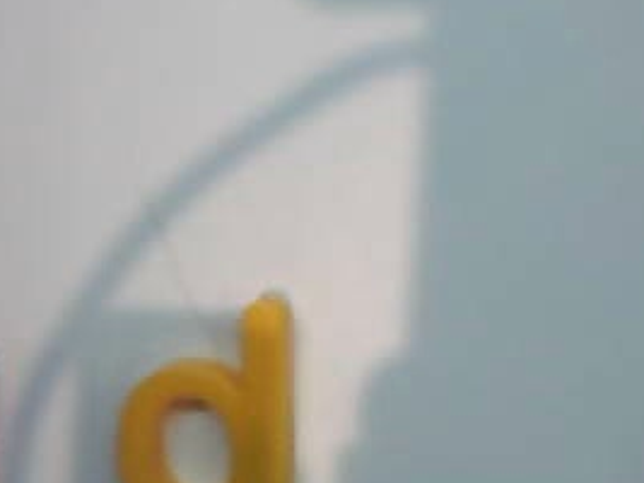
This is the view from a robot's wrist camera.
Need depth of point 273,20 from the camera.
a. 5.8 in b. 2.7 in c. 12.7 in
a
Is point 92,78 out past 4.3 in from the camera?
a. Yes b. No
a
So how far away from us is point 15,148 in this picture?
a. 11.2 in b. 6.1 in c. 3.3 in d. 20.6 in
b
What's the as-the-crow-flies distance from point 167,208 to point 343,27?
a. 1.4 in b. 2.3 in c. 0.5 in d. 0.8 in
a
Depth estimate for point 167,208, please.
a. 2.8 in b. 6.0 in c. 12.9 in
b
From the camera, how far is point 235,368?
a. 2.6 in b. 6.0 in c. 3.9 in
b
From the camera, how far is point 343,27?
a. 23.2 in b. 11.6 in c. 5.7 in d. 2.9 in
c
